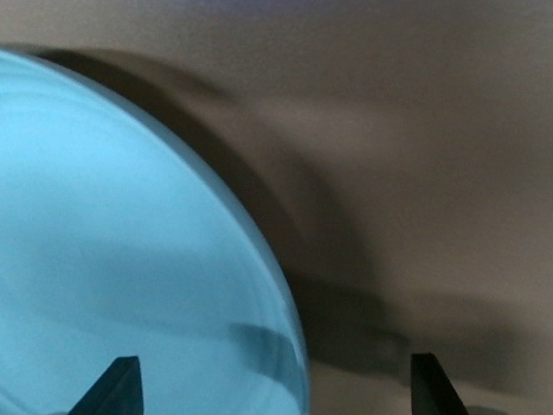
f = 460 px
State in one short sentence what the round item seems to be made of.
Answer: It seems to be made of smooth plastic.
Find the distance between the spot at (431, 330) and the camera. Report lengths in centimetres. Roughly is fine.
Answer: I'd estimate 15 cm.
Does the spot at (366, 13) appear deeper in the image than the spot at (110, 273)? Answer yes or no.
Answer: no
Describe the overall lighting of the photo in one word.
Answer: Dim
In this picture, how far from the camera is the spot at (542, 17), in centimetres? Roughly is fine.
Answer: Its depth is about 10 cm.
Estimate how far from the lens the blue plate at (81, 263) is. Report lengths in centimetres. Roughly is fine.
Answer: The camera is 18 cm from the blue plate at (81, 263).
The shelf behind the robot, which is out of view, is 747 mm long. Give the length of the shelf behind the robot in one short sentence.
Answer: The shelf behind the robot is 747 mm long.
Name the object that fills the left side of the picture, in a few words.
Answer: A light blue plate
